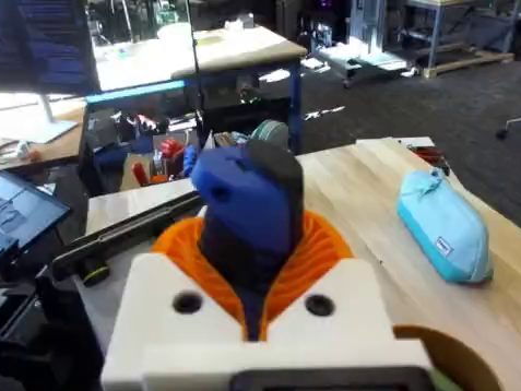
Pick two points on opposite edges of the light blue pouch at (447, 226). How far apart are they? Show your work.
Real size: about 10.3 cm
Edges: (420, 245), (473, 209)
Size in pixels = sqrt((473 - 420)^2 + (245 - 209)^2) = 64 px
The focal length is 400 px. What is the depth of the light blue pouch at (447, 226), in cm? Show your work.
Distance from the camera = focal length * real size / size in pixels = 400 * 10.3 / 64 = 64.4 cm
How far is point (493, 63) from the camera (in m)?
3.80
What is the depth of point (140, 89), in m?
2.19
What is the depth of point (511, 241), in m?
0.69
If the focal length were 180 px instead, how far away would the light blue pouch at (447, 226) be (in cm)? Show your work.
Distance from the camera = focal length * real size / size in pixels = 180 * 10.3 / 64 = 29.0 cm
